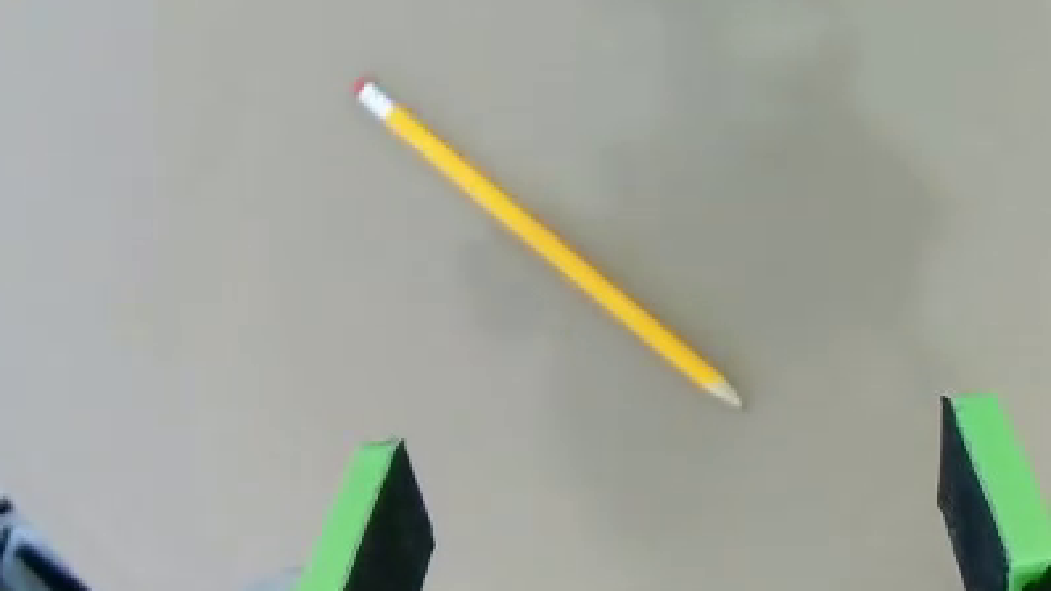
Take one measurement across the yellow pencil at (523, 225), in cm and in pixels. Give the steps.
Real span ≈ 18.2 cm
Edges: (358, 86), (738, 405)
Apparent span = √((738 - 358)² + (405 - 86)²) = 496 px
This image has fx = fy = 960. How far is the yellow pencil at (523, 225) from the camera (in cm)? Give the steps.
Distance from the camera = focal length · real span / apparent span = 960 · 18.2 / 496 = 35.2 cm
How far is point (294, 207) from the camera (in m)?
0.353
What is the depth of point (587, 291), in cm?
34.0
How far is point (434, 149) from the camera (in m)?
0.340
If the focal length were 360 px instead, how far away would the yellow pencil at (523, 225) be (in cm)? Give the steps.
Distance from the camera = focal length · real span / apparent span = 360 · 18.2 / 496 = 13.2 cm
